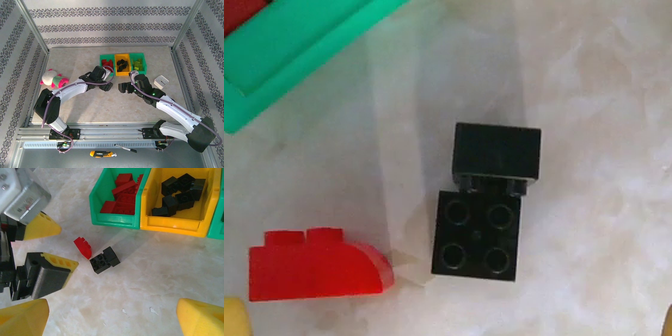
### The point at column 576, row 89 and the red brick @ column 317, row 268: which one is nearer to the camera?
A: the point at column 576, row 89 B: the red brick @ column 317, row 268
B

### Quick one: depth of the point at column 483, row 38?
A: 210 millimeters B: 71 millimeters C: 122 millimeters D: 362 millimeters
A

### Depth of the black brick @ column 477, row 237 from the viewer?
A: 177 millimeters B: 249 millimeters
A

### Which is further into the scene, the point at column 238, row 326 or the point at column 334, row 252?
A: the point at column 238, row 326 B: the point at column 334, row 252
B

### Where along the depth axis is the point at column 355, row 252, counting from the camera?
A: 168 millimeters B: 99 millimeters
A

